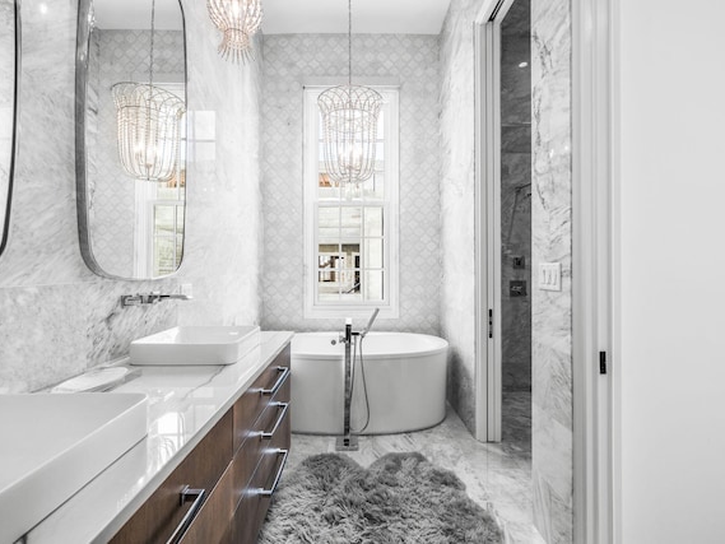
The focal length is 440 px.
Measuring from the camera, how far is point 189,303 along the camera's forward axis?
7.65 feet

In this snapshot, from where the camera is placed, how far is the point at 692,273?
1416 millimetres

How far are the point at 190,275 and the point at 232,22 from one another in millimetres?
1286

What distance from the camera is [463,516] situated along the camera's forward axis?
1.95 meters

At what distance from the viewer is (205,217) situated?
256 centimetres

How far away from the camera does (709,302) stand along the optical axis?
4.68 ft

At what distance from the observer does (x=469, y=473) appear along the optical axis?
241cm

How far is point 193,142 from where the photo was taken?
92.6 inches

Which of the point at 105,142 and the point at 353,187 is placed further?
the point at 353,187

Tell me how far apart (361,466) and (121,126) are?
2.04 metres

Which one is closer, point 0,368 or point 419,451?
point 0,368

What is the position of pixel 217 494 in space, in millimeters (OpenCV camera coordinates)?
(-375, 575, 1131)

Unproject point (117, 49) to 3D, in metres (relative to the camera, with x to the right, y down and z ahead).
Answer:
(-0.88, -0.81, 1.58)

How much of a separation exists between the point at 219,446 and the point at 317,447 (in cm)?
177

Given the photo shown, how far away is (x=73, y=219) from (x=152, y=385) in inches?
23.0

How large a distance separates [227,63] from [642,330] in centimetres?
286

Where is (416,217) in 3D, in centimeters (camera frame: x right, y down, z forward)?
(48, -49, 396)

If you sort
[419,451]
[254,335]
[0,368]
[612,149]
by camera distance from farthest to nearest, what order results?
[419,451] → [254,335] → [612,149] → [0,368]

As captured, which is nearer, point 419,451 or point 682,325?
point 682,325

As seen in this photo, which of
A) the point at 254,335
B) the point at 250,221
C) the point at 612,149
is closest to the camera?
the point at 612,149

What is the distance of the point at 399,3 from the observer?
11.5ft

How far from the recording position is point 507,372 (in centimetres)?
405

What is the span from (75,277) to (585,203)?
165cm
